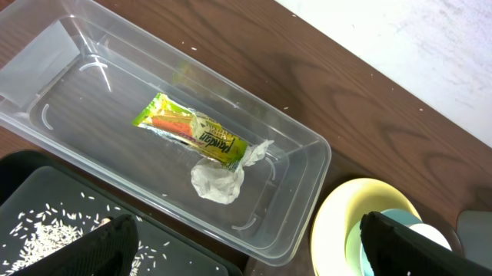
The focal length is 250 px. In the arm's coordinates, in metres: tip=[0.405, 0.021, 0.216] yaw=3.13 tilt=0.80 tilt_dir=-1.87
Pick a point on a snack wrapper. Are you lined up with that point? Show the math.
Snack wrapper: pixel (187, 126)
Where the gripper would land if lowered straight down: (201, 220)
Gap right in the image ≈ -0.018 m
Gap up in the image ≈ 0.107 m
Image right, in the arm's axes = (cos(yaw), sin(yaw)) = (cos(3.13), sin(3.13)) = (-1.000, 0.012)
Image up, in the arm's axes = (-sin(yaw), cos(yaw)) = (-0.012, -1.000)
Move = gap right × image right + gap up × image up = -0.018 × (-1.000, 0.012) + 0.107 × (-0.012, -1.000) = (0.017, -0.107) m
New position = tip + move = (0.405, 0.021) + (0.017, -0.107) = (0.422, -0.086) m
Length of the move = √(0.017² + (-0.107)²) = 0.108 m
Lined up (within 0.02 m)? 0.108 ≥ 0.02, so no
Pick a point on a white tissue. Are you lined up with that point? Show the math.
White tissue: pixel (217, 182)
Where the gripper would land if lowered straight down: (201, 220)
Gap right in the image ≈ 0.023 m
Gap up in the image ≈ 0.040 m
Image right, in the arm's axes = (cos(yaw), sin(yaw)) = (cos(3.13), sin(3.13)) = (-1.000, 0.012)
Image up, in the arm's axes = (-sin(yaw), cos(yaw)) = (-0.012, -1.000)
Move = gap right × image right + gap up × image up = 0.023 × (-1.000, 0.012) + 0.040 × (-0.012, -1.000) = (-0.023, -0.040) m
New position = tip + move = (0.405, 0.021) + (-0.023, -0.040) = (0.382, -0.019) m
Length of the move = √((-0.023)² + (-0.040)²) = 0.046 m
Lined up (within 0.02 m)? 0.046 ≥ 0.02, so no
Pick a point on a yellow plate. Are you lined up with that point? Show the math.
Yellow plate: pixel (363, 195)
Where the gripper would land if lowered straight down: (201, 220)
Gap right in the image ≈ 0.234 m
Gap up in the image ≈ 0.034 m
Image right, in the arm's axes = (cos(yaw), sin(yaw)) = (cos(3.13), sin(3.13)) = (-1.000, 0.012)
Image up, in the arm's axes = (-sin(yaw), cos(yaw)) = (-0.012, -1.000)
Move = gap right × image right + gap up × image up = 0.234 × (-1.000, 0.012) + 0.034 × (-0.012, -1.000) = (-0.234, -0.031) m
New position = tip + move = (0.405, 0.021) + (-0.234, -0.031) = (0.171, -0.010) m
Length of the move = √((-0.234)² + (-0.031)²) = 0.236 m
Lined up (within 0.02 m)? 0.236 ≥ 0.02, so no
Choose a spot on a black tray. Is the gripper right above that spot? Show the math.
Black tray: pixel (40, 183)
Where the gripper would land if lowered straight down: (201, 220)
Gap right in the image ≈ -0.166 m
Gap up in the image ≈ 0.034 m
Image right, in the arm's axes = (cos(yaw), sin(yaw)) = (cos(3.13), sin(3.13)) = (-1.000, 0.012)
Image up, in the arm's axes = (-sin(yaw), cos(yaw)) = (-0.012, -1.000)
Move = gap right × image right + gap up × image up = -0.166 × (-1.000, 0.012) + 0.034 × (-0.012, -1.000) = (0.166, -0.036) m
New position = tip + move = (0.405, 0.021) + (0.166, -0.036) = (0.571, -0.015) m
Length of the move = √(0.166² + (-0.036)²) = 0.170 m
Lined up (within 0.02 m)? 0.170 ≥ 0.02, so no
